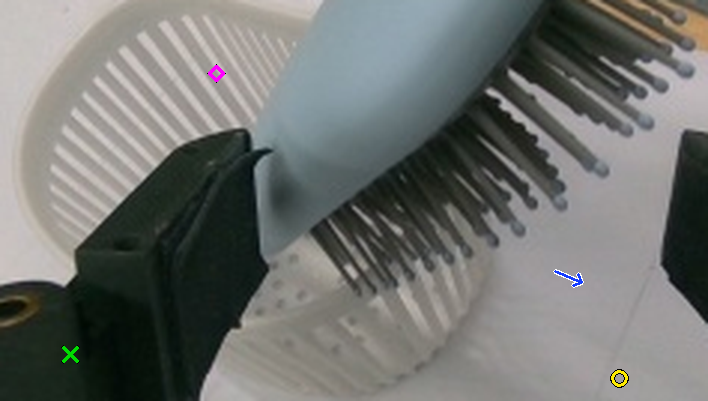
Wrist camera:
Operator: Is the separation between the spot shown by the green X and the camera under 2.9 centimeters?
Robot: No.
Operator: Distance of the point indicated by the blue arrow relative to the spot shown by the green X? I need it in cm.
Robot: The distance separating the spot shown by the green X and the point indicated by the blue arrow is roughly 19.0 centimeters.
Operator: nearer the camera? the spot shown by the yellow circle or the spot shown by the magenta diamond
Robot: Between the spot shown by the yellow circle and the spot shown by the magenta diamond, the one closer to the camera is the spot shown by the yellow circle.
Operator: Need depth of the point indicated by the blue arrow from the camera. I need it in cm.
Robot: The point indicated by the blue arrow is at a depth of 22.2 centimeters.
